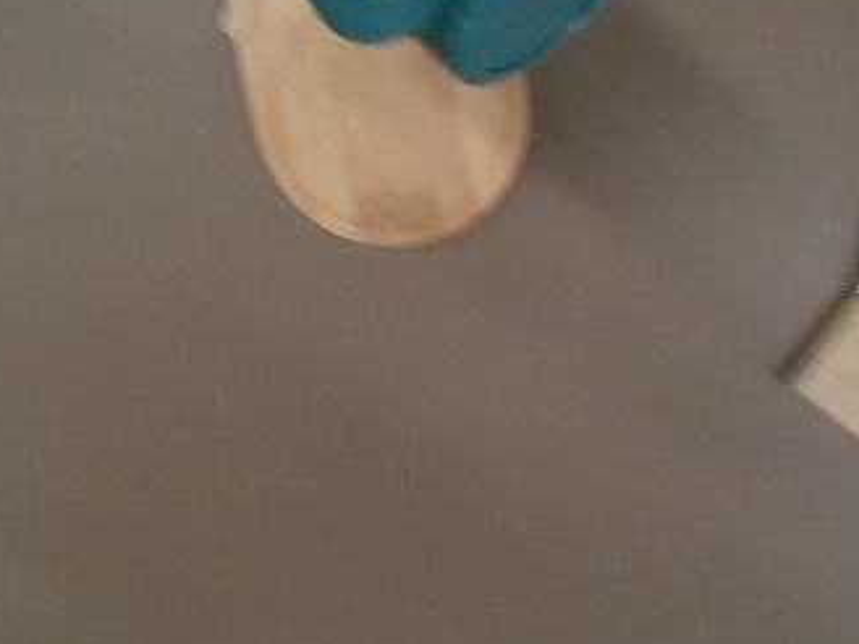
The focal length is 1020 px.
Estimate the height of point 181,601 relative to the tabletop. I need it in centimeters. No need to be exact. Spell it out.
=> zero centimetres
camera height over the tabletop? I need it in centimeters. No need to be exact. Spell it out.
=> fifty-four centimetres
